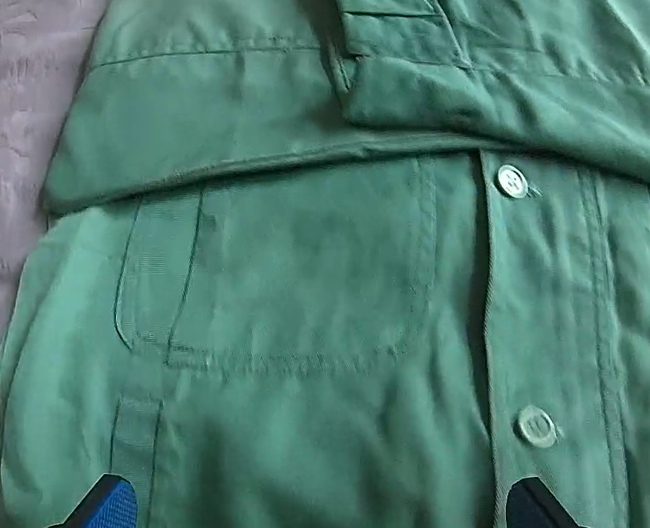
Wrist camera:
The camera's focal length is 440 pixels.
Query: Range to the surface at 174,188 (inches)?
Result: 8.4 inches
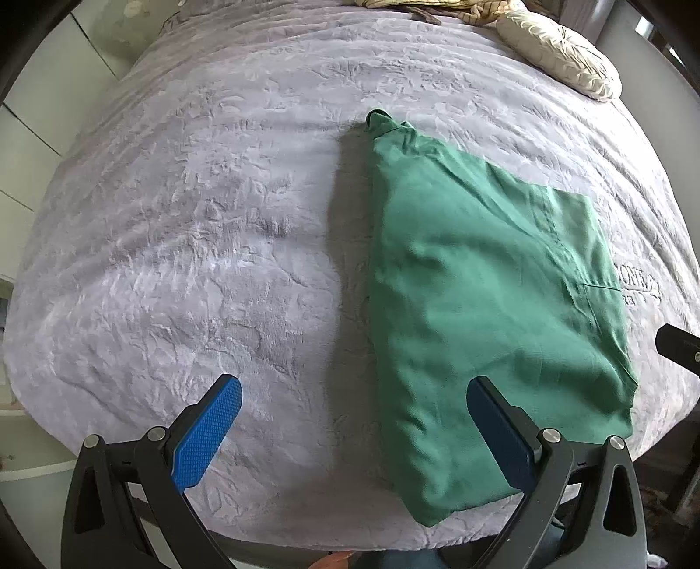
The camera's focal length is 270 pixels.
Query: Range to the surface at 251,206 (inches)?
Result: 9.2 inches
